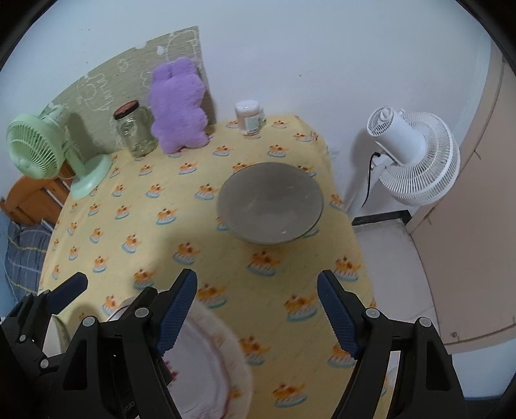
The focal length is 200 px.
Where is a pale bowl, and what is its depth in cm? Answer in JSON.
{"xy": [271, 203], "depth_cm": 27.1}
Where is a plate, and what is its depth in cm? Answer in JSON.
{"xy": [210, 371], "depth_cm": 15.6}
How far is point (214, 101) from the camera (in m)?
0.433
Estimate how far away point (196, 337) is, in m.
0.173
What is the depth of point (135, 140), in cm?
38.9
